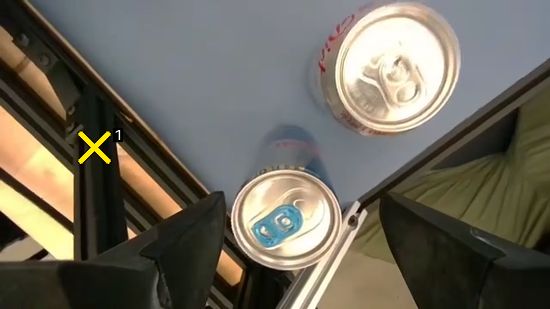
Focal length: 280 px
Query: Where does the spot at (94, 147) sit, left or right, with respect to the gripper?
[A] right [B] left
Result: [B] left
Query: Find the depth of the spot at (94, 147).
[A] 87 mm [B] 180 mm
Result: [B] 180 mm
